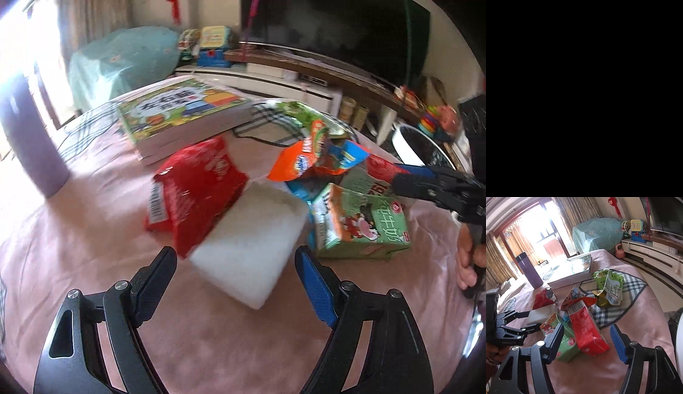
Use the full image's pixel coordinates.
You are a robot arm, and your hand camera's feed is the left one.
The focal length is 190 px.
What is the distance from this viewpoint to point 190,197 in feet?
0.381

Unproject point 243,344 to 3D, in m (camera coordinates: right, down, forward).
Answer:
(0.006, 0.092, 0.092)

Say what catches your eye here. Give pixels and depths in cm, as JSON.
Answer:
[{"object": "white foam block", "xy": [249, 239], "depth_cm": 10.7}, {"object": "pink-covered tabletop", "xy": [91, 242], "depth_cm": 13.0}]

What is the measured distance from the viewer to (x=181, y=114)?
20.3 cm

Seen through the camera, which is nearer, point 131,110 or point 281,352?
point 281,352

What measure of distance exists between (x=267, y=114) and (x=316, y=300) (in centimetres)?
25.2

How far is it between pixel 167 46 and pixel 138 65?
30.8 centimetres

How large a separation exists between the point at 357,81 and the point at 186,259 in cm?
115.5

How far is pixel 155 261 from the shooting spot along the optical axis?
0.290 ft

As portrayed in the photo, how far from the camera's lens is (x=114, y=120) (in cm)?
26.6

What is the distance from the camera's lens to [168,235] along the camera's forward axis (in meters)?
0.139

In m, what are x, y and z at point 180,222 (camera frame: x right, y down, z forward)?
(-0.033, 0.015, 0.112)

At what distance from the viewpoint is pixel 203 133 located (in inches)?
8.31

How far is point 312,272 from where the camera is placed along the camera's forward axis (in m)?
0.084

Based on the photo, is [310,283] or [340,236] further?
[340,236]

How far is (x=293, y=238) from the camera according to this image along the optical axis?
0.107m

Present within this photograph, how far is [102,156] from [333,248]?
10.98 inches
